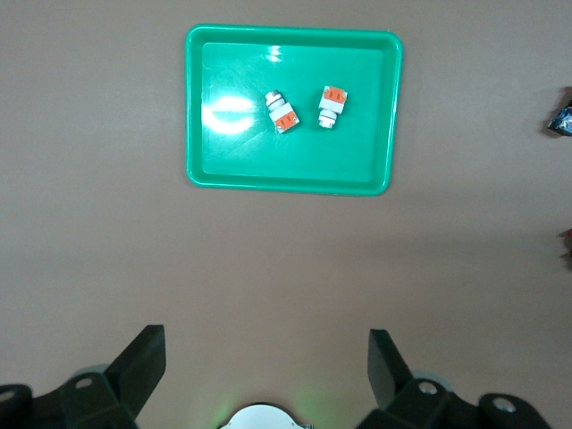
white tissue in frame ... Nope.
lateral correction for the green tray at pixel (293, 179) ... right
